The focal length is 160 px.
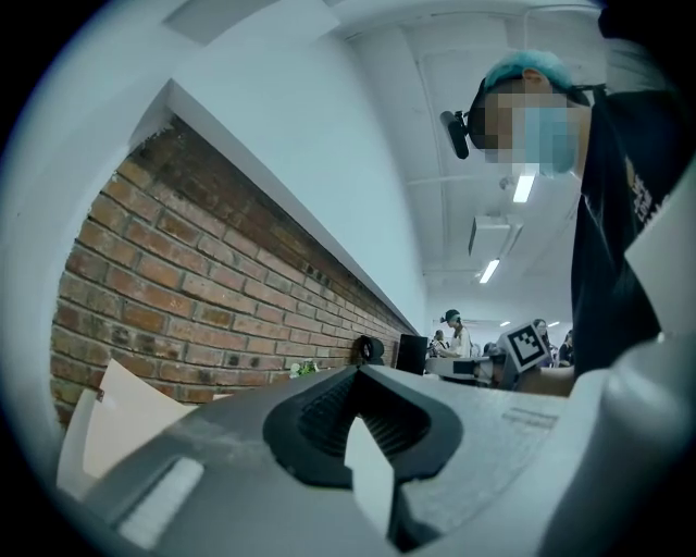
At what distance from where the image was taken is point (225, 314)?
407mm

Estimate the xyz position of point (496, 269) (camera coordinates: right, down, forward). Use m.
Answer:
(3.147, -0.298, 2.948)

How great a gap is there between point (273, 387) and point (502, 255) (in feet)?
11.730

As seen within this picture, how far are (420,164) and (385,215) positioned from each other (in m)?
1.180

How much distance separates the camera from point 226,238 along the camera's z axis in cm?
40.8

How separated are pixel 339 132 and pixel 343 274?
760 mm

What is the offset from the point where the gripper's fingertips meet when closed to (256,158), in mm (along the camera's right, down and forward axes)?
(-258, -374, 217)

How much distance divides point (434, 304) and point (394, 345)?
328.3 cm

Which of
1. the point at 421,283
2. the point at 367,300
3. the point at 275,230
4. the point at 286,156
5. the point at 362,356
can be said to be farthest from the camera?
the point at 421,283

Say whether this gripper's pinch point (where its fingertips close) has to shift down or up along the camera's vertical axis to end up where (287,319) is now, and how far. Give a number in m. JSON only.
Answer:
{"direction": "down", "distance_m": 0.091}

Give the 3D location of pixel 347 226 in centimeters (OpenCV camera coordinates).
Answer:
(-2.7, -25.4, 72.2)

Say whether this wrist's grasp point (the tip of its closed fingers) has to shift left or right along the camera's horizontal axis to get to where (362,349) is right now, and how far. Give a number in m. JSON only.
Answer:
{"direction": "right", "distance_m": 0.056}

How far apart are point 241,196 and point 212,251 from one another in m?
0.203

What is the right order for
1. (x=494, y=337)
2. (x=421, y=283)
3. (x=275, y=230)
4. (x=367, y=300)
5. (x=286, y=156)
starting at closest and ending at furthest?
(x=286, y=156)
(x=275, y=230)
(x=367, y=300)
(x=421, y=283)
(x=494, y=337)

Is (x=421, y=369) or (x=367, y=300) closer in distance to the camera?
(x=367, y=300)

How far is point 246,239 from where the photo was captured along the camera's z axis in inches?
18.28

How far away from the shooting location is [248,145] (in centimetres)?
29.6

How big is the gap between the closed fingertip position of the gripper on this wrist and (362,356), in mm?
1083

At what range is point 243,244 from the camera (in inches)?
17.94

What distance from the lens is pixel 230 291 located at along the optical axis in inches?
16.63

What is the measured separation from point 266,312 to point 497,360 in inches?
24.61

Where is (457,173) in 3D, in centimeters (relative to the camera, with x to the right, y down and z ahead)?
(130.0, -137.2, 163.5)

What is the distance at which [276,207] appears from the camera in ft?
1.812

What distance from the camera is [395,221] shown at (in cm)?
142.5

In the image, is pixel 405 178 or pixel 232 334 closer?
pixel 232 334

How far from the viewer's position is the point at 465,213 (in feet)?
7.204

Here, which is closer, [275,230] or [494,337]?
[275,230]
